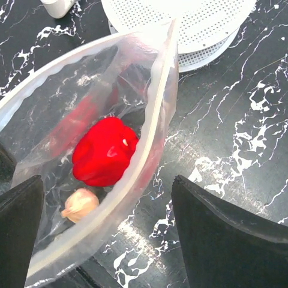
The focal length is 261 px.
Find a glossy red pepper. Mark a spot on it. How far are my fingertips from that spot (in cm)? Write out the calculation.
Where the fingertips would meet: pixel (106, 180), depth ~ 14.9 cm
Glossy red pepper: pixel (103, 151), depth ~ 31.0 cm
Forward = object depth - fingertip depth = 31.0 - 14.9 = 16.1 cm
Right of the fingertips ~ -0.7 cm
Down from the fingertips ~ -1.3 cm
Straight-line distance = sqrt(forward**2 + right**2 + down**2) = sqrt(16.1**2 + (-0.7)**2 + (-1.3)**2) = 16.2 cm
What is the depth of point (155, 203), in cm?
36.9
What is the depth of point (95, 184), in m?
0.350
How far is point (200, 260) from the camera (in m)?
0.102
